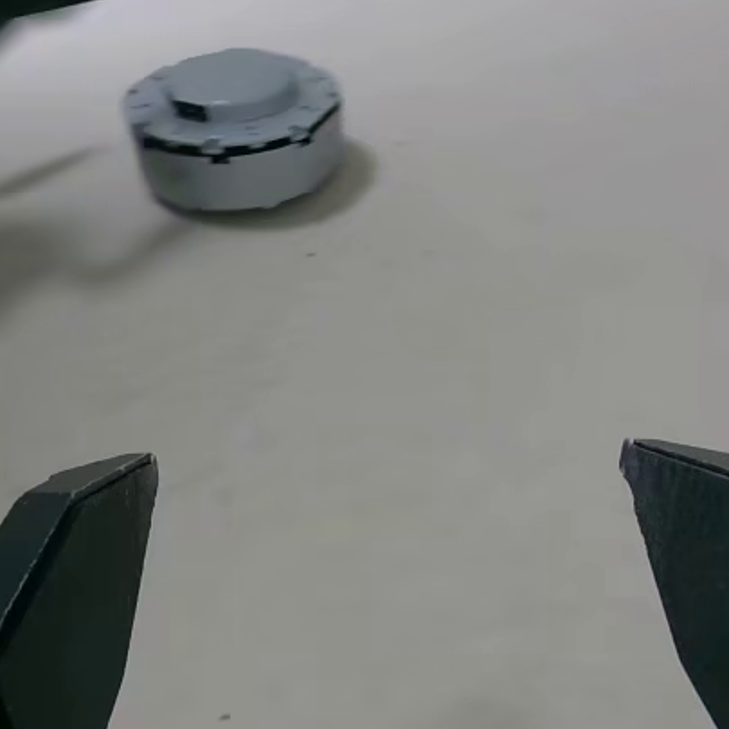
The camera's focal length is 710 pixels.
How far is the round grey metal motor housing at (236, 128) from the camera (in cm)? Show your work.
Actual size ≈ 8.2 cm
Edges: (133, 134), (340, 124)
Size in the image = √((340 - 133)² + (134 - 124)²) = 207 px
Distance from the camera = focal length × actual size / size in the image = 710 × 8.2 / 207 = 28.1 cm
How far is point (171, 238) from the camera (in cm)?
29.0
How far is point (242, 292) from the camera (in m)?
0.264
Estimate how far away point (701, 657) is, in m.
0.083
